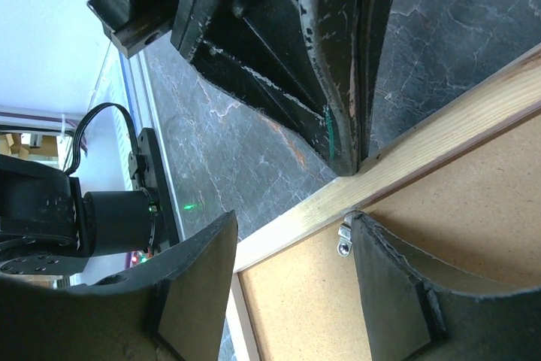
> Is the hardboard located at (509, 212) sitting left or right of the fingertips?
right
